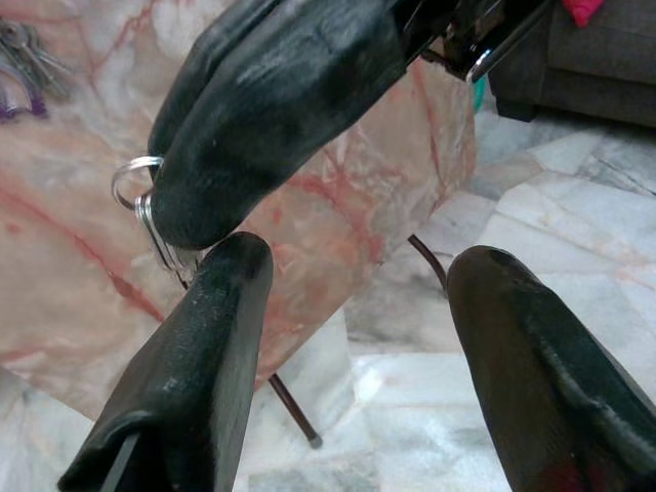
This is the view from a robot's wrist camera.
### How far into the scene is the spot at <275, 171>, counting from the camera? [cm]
8.3cm

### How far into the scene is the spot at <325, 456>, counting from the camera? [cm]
84.0cm

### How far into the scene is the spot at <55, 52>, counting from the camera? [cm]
37.0cm

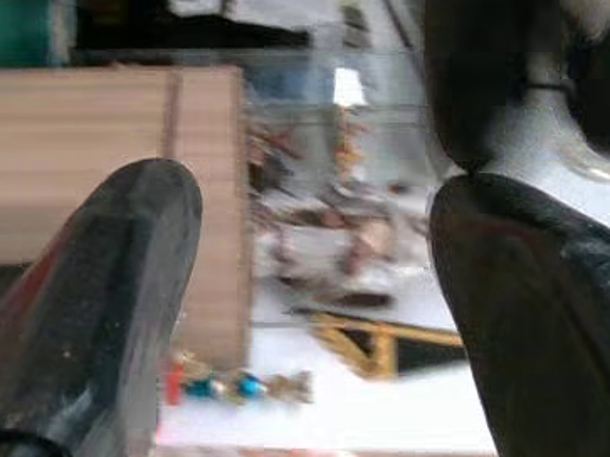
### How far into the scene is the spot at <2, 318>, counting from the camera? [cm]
6.2cm

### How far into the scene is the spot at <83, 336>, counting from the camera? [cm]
6.1cm

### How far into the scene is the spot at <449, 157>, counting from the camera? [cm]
11.7cm

